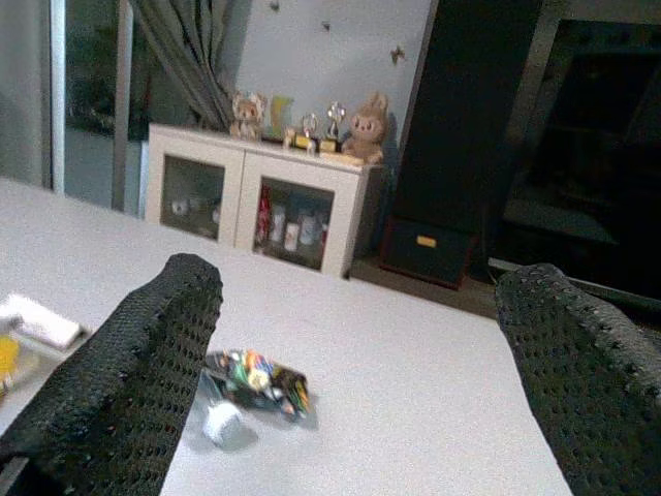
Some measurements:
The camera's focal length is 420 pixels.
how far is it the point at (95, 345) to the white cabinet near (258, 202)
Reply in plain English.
Best guess: 117.8 cm.
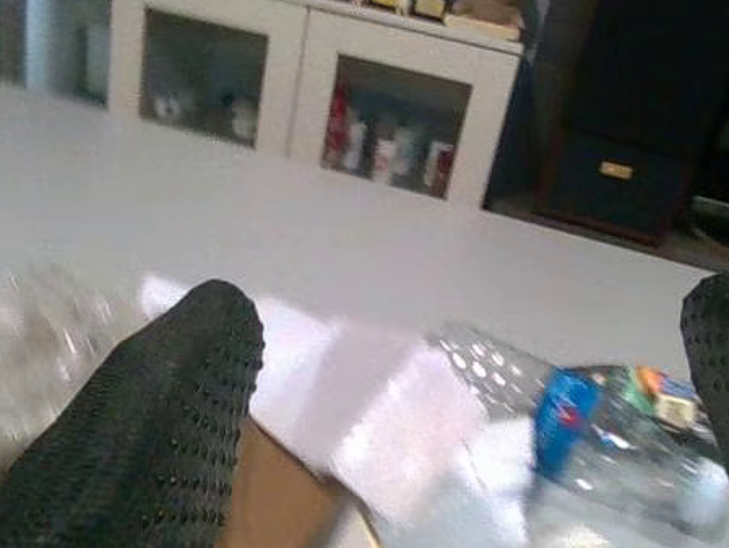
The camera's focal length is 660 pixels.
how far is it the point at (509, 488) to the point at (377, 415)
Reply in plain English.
Best guess: 11.0 cm.
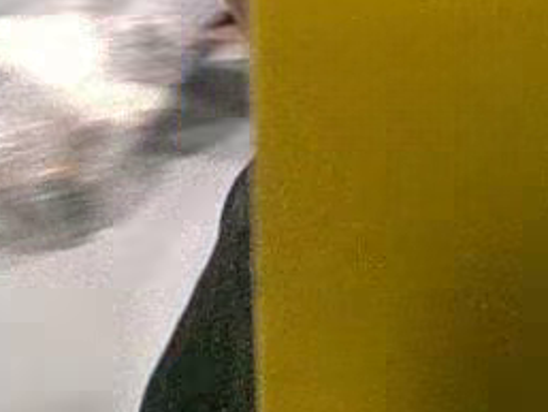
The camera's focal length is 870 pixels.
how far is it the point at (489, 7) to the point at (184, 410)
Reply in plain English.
Best guess: 3.9 cm.
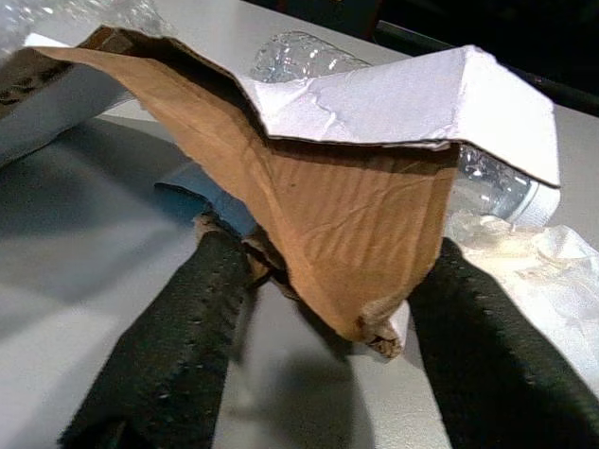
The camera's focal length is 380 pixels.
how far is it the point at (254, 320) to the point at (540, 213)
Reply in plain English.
Best guess: 13.6 cm.
